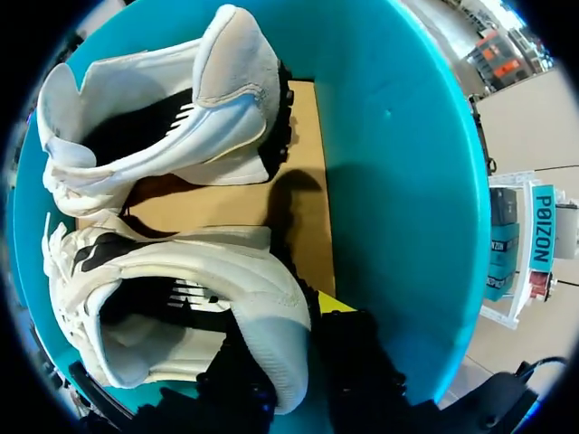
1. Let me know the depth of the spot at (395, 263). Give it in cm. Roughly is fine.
8 centimetres.
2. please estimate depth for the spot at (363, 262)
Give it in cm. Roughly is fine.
11 centimetres.
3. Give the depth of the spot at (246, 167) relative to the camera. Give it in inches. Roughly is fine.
5 inches.
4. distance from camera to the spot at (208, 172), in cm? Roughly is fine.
13 centimetres.
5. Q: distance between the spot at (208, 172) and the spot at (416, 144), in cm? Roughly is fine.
13 centimetres.
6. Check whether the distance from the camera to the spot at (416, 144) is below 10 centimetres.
Yes.
